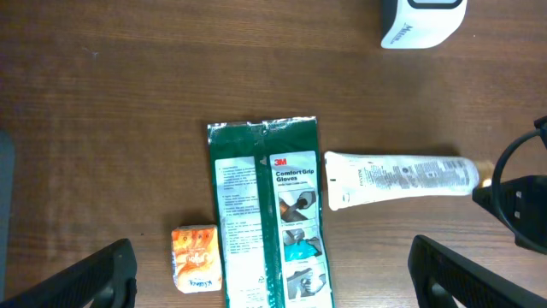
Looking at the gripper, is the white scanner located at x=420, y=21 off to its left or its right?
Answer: Right
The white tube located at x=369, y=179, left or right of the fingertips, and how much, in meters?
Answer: 0.122 m to the right
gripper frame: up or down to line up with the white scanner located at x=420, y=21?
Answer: Up
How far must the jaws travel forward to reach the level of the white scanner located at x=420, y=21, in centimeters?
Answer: 30.5 cm
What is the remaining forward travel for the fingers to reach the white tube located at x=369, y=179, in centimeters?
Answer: 23.4 cm
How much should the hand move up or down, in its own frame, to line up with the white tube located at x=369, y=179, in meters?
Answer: 0.112 m down
